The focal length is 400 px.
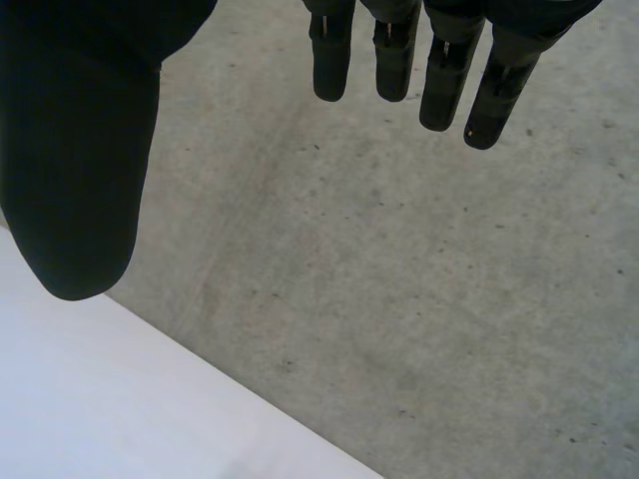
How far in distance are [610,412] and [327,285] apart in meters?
0.460

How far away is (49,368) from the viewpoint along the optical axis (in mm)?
484

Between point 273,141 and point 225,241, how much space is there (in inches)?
7.73

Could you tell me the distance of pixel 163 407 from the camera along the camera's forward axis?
0.524m

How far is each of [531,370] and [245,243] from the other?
503 mm

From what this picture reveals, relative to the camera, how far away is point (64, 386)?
47.0 cm

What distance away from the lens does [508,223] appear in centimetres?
60.9

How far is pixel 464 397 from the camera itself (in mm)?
618

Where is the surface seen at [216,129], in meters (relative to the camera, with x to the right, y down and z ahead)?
(-0.179, -0.192, 0.706)

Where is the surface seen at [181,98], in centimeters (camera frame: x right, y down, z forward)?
(-24.8, -25.4, 72.0)

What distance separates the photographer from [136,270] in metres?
0.732

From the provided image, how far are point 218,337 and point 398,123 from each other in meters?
0.483

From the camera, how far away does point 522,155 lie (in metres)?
0.608

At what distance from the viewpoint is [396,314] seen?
0.640 meters

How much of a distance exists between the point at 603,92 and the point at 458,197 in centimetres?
26.2

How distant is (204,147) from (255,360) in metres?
0.391

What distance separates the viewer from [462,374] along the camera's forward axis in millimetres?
619

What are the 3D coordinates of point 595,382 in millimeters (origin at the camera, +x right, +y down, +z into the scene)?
(417, 219, 581)
